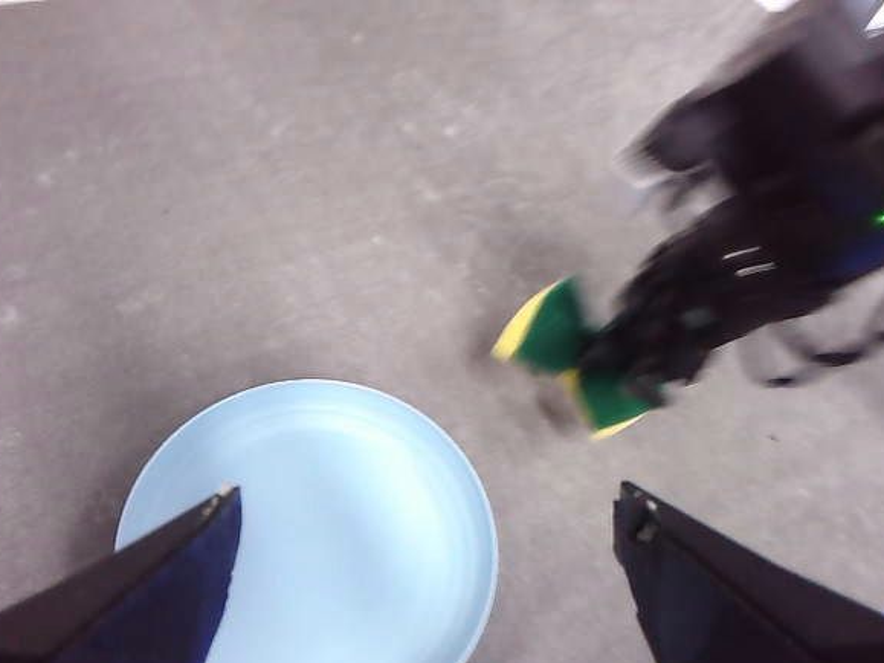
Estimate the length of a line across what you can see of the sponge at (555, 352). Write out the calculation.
True size ≈ 10.2 cm
Opposite edges: (526, 303), (605, 435)
Apparent size = √((605 - 526)² + (435 - 303)²) = 154 px
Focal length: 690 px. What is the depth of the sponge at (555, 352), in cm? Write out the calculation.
Depth = focal length · true size / apparent size = 690 · 10.2 / 154 = 45.7 cm
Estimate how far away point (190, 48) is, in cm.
63.2
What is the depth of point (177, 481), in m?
0.39
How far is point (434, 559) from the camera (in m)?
0.40
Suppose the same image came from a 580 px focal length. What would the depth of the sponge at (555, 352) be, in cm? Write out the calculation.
Depth = focal length · true size / apparent size = 580 · 10.2 / 154 = 38.4 cm
